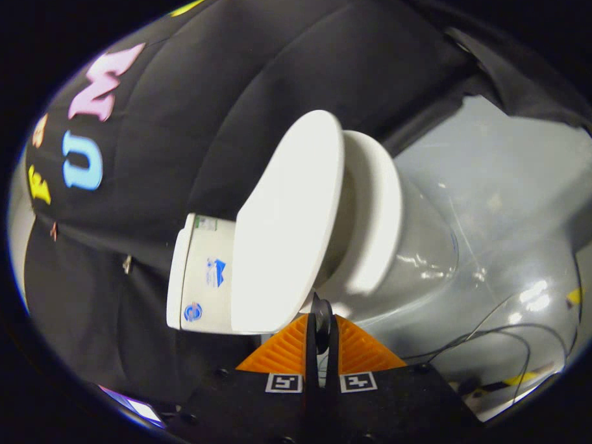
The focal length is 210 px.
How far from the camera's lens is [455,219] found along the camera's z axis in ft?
1.139

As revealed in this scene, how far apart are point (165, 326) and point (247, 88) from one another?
4.278 feet

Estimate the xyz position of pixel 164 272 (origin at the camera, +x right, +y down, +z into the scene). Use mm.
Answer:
(-856, 348, 1143)

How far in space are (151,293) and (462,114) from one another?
5.479ft

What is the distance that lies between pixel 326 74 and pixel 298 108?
14.2 centimetres

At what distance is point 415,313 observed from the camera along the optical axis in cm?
35.0

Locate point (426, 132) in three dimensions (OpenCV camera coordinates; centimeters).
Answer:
(37.1, -31.2, 48.8)

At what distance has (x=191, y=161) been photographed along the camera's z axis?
0.658 m

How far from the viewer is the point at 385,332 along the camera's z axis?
392 millimetres

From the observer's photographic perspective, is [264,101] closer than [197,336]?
Yes

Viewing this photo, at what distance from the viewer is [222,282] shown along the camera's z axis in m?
0.497

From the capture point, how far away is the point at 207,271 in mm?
498

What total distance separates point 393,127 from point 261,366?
729 mm

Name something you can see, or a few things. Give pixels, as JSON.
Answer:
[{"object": "seat", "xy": [377, 211]}]

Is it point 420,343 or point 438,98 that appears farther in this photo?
point 438,98

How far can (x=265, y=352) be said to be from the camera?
0.284 ft

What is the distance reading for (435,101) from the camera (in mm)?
456

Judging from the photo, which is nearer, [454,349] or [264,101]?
[454,349]
